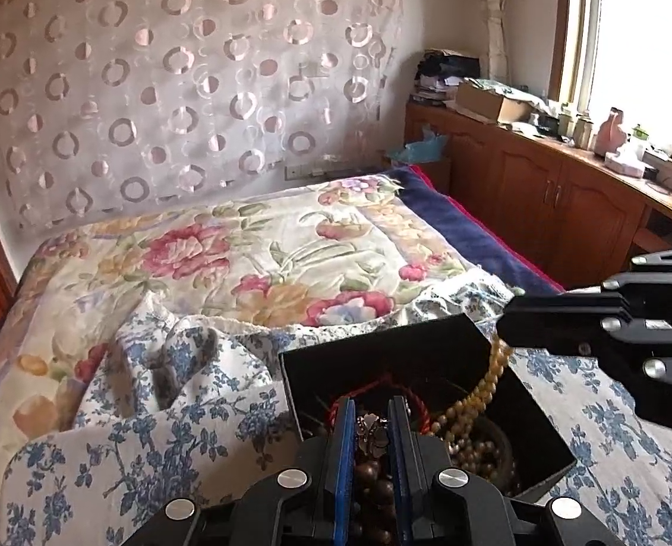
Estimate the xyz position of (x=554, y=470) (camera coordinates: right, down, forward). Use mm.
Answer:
(118, 106, 152)

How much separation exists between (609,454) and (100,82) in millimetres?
2112

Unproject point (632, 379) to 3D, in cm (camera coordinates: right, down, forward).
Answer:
(9.1, 3.0, 8.1)

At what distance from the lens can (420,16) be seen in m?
1.761

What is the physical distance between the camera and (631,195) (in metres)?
0.940

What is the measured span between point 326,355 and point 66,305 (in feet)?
2.885

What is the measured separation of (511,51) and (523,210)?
3.440 feet

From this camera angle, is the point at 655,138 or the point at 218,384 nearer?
the point at 218,384

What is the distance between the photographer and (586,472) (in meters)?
0.180

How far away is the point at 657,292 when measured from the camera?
10.8 cm

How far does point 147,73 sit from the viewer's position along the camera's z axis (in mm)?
1439

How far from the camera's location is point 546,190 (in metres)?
1.310

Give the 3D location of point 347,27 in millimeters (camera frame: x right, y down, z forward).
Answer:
(27, -1344, 1667)

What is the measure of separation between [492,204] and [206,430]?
5.556 ft

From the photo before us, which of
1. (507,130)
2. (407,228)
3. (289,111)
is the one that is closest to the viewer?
(407,228)

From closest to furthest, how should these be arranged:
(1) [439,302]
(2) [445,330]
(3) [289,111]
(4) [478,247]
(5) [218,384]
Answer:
(2) [445,330] < (5) [218,384] < (1) [439,302] < (4) [478,247] < (3) [289,111]

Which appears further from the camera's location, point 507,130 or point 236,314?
point 507,130

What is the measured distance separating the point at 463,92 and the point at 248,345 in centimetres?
168.3

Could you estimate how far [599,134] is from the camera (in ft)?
3.911

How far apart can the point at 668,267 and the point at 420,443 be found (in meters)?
0.138

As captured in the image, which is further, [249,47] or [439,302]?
[249,47]

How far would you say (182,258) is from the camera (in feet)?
3.179

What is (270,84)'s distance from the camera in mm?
1733
